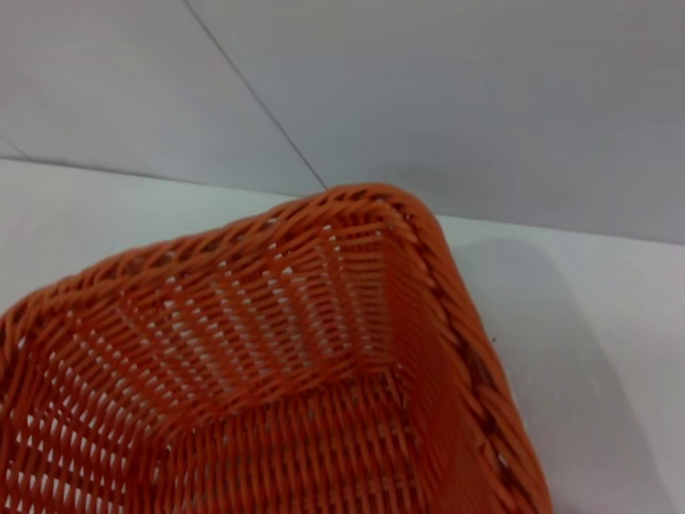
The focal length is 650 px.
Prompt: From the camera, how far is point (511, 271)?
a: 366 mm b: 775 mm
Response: a: 366 mm

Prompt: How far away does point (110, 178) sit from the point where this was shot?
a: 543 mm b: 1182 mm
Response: a: 543 mm

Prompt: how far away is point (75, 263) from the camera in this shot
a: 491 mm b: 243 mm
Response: a: 491 mm

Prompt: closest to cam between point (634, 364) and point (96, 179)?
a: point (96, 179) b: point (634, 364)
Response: b: point (634, 364)

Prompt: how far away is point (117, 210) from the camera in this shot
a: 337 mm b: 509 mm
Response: b: 509 mm

